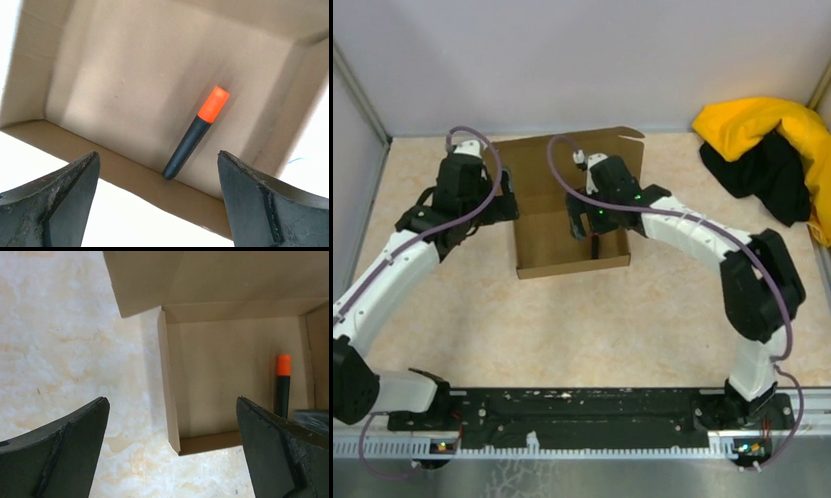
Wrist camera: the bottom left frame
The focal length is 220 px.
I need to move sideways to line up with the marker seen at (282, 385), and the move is 17 cm to the right.
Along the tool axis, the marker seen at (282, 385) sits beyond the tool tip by 13 cm.
